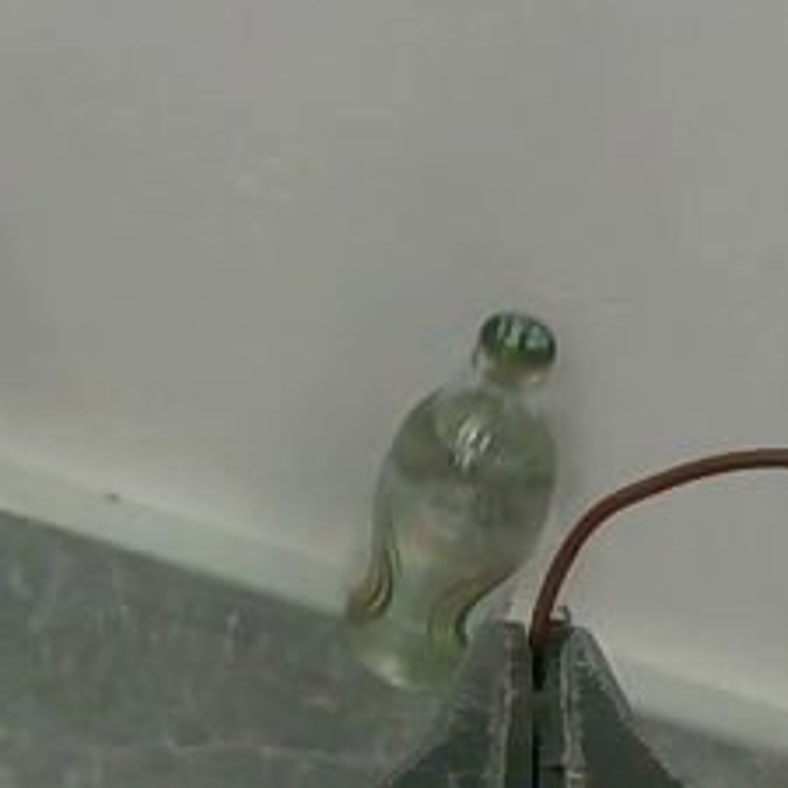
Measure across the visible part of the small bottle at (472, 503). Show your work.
True size: about 6.5 cm
Endpoints: (379, 480), (545, 522)
Size in pixels = sqrt((545 - 379)^2 + (522 - 480)^2) = 171 px
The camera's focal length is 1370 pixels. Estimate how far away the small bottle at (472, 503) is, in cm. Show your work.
Distance from the camera = focal length * true size / size in pixels = 1370 * 6.5 / 171 = 52.1 cm
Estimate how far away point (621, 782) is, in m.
0.100
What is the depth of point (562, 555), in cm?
56.0
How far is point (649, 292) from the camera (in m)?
0.482
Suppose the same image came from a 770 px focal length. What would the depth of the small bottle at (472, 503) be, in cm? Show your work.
Distance from the camera = focal length * true size / size in pixels = 770 * 6.5 / 171 = 29.3 cm
